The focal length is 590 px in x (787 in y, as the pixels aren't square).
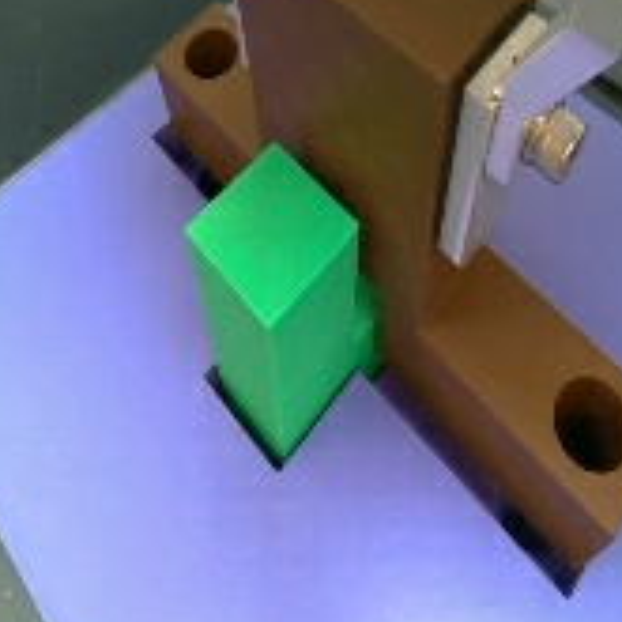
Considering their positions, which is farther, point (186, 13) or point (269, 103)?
point (186, 13)

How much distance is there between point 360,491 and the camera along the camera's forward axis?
6.71 inches

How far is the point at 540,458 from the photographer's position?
0.14m

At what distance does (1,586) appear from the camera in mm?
215

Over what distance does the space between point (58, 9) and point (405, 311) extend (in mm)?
218

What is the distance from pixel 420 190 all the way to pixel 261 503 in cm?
8.5

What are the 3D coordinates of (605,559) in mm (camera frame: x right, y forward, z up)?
(80, 161, -51)

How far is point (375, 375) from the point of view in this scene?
20.3cm

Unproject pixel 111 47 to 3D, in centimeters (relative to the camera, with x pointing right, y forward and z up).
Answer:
(-10.4, 30.2, 10.3)

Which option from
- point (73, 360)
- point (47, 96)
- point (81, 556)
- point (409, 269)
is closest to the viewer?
point (409, 269)

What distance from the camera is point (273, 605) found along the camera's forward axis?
159mm

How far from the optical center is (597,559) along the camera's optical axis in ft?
0.53

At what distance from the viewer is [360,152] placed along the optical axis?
13.1 cm

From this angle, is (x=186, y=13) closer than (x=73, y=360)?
No

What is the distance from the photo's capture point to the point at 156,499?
0.17 meters

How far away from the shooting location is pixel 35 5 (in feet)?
0.89

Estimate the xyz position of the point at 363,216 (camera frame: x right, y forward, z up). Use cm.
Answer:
(1.3, 14.7, 1.8)

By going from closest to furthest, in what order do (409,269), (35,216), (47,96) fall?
(409,269) < (35,216) < (47,96)

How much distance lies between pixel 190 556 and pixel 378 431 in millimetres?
59

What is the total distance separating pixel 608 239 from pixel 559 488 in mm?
90

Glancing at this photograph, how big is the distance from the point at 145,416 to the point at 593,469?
0.435 feet

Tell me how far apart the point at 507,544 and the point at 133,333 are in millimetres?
122

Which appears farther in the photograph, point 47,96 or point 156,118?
point 47,96
